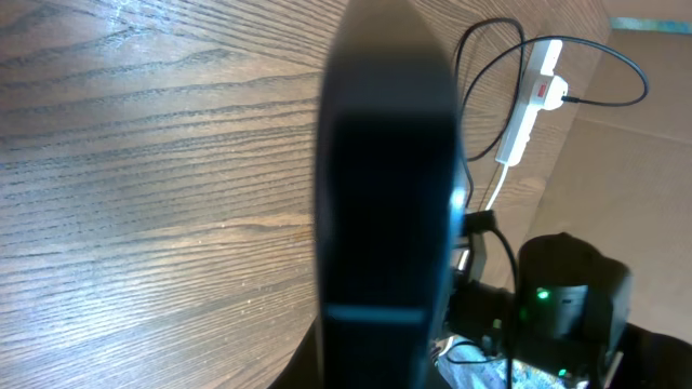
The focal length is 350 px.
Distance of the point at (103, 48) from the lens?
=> 17.2 cm.
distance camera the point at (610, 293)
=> 23.5 cm.
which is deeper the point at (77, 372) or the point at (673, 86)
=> The point at (673, 86).
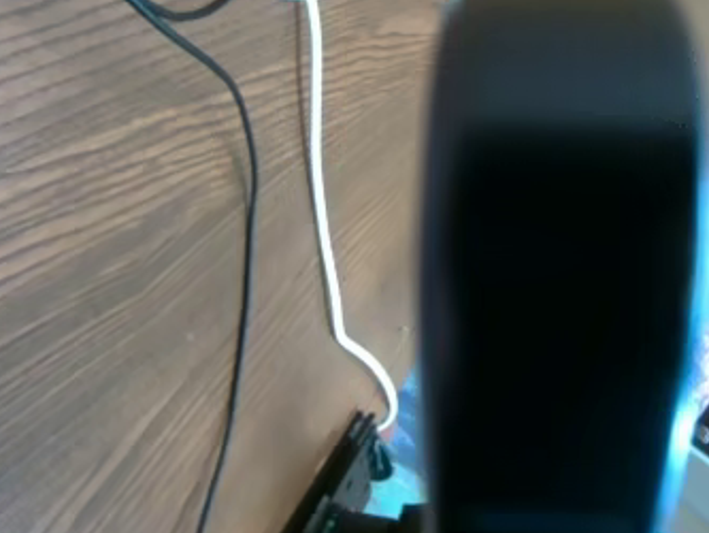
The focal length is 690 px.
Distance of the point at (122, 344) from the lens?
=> 41.7 cm.
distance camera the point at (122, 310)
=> 41.5 cm.
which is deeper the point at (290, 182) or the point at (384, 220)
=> The point at (384, 220).
